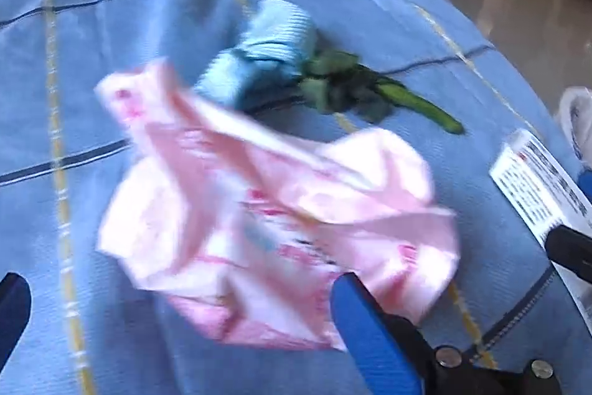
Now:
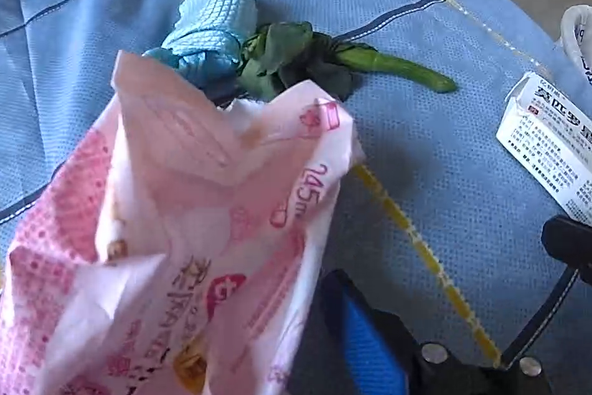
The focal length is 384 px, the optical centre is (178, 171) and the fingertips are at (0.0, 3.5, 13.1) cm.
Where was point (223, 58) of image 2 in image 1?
[289, 69]
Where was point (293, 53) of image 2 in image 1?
[344, 77]
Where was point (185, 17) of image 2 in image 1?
[258, 29]
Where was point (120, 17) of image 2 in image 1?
[195, 16]
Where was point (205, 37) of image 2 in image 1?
[277, 48]
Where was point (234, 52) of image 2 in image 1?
[298, 66]
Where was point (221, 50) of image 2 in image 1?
[289, 62]
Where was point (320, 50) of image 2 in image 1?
[365, 79]
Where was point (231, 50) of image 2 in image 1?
[297, 63]
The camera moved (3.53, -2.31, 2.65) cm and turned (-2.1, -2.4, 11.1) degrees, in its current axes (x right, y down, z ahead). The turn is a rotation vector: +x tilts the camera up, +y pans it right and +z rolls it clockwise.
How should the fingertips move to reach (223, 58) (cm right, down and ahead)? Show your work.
Same point in image 1: (289, 69)
Lens distortion: too large to triangulate
Depth by eye ≈ 16.8 cm
Right of the camera ≈ 2.0 cm
Down from the camera ≈ -5.1 cm
Offset = (right, down, depth) − fingertips = (2.0, -5.1, 16.8) − (0.0, 3.5, 13.1) = (2.0, -8.6, 3.7) cm
Between the fingers? no
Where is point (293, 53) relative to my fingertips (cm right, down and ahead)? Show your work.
Same point in image 1: (344, 77)
Lens distortion: too large to triangulate
Depth by eye ≈ 15.0 cm
Right of the camera ≈ 4.8 cm
Down from the camera ≈ -4.9 cm
Offset = (right, down, depth) − fingertips = (4.8, -4.9, 15.0) − (0.0, 3.5, 13.1) = (4.8, -8.4, 1.9) cm
Between the fingers? no
